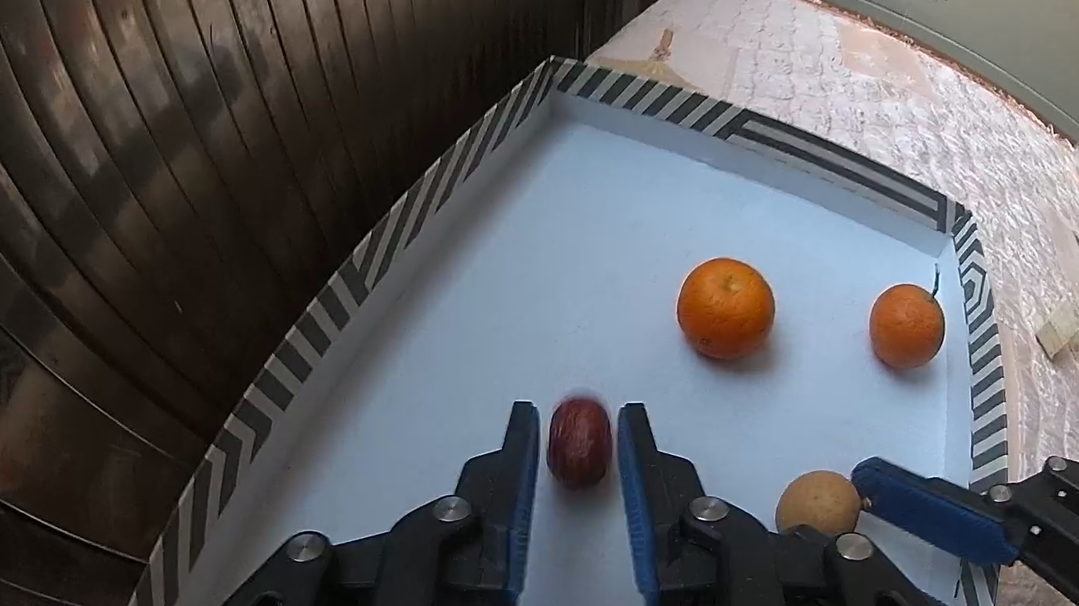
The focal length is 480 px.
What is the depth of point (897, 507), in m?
0.107
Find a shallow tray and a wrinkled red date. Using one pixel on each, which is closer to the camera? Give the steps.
Shallow tray: pixel (526, 272), depth ≈ 18.4 cm
Wrinkled red date: pixel (578, 449), depth ≈ 12.7 cm
Compare the depths: 12.7 < 18.4
Closer to the camera: wrinkled red date
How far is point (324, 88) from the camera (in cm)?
23.7
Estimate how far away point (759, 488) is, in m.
0.137
